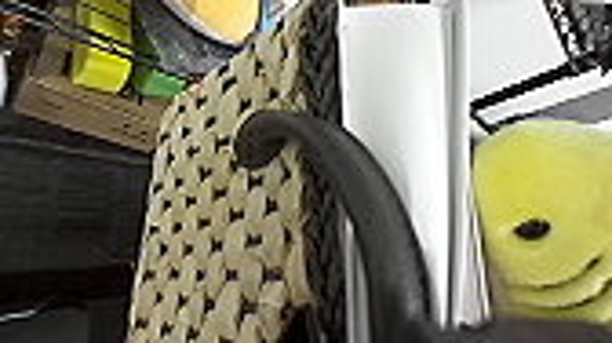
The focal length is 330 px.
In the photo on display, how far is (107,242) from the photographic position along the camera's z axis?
0.85 metres

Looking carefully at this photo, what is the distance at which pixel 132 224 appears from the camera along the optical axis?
35.81 inches

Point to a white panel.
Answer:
[391,155]

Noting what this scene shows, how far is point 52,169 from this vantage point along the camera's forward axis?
0.80 metres

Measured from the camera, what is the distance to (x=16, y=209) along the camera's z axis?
0.73 metres

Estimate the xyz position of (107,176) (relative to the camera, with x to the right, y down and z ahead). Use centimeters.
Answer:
(-53.6, -1.0, 89.7)

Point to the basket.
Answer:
(224, 209)

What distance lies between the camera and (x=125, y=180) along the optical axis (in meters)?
0.93

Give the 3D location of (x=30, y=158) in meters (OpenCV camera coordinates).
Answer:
(-0.648, -0.052, 0.776)

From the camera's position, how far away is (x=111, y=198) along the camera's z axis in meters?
0.89

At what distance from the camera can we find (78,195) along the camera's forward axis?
829 millimetres

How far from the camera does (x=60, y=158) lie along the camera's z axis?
2.704 ft

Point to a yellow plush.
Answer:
[548, 228]
